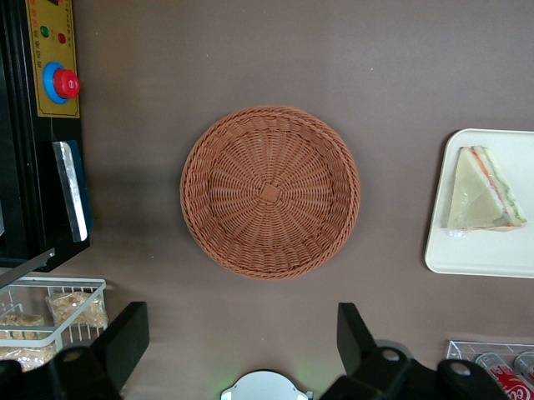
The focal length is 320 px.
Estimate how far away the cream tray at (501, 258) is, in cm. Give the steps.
True size: about 27.1 cm
Edges: (478, 275), (485, 129)
Size in the image = sqrt((485 - 478)^2 + (275 - 129)^2) = 146 px
Distance = focal length * true size / size in the image = 320 * 27.1 / 146 = 59.4 cm
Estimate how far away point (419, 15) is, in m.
0.498
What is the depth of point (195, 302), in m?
0.650
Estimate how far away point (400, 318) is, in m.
0.644
